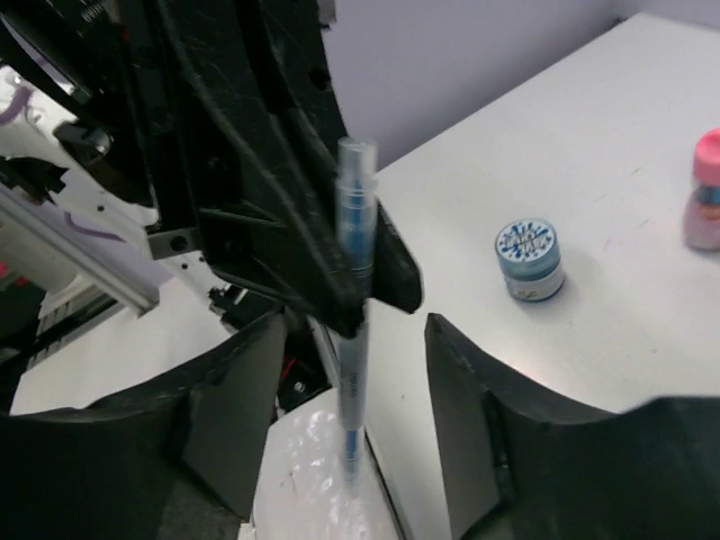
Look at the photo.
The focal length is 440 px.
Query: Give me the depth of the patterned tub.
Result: 449 millimetres.
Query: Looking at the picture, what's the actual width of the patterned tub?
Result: 60 millimetres.
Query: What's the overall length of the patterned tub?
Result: 90 millimetres.
